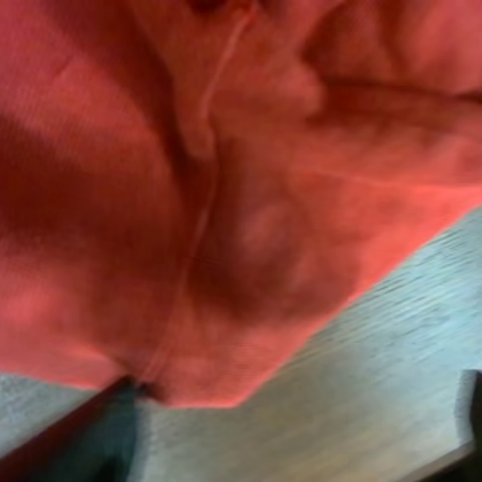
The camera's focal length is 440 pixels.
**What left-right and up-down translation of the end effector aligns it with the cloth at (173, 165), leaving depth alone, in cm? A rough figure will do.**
3 cm to the left and 5 cm up

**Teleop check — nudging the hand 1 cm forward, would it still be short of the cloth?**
Yep

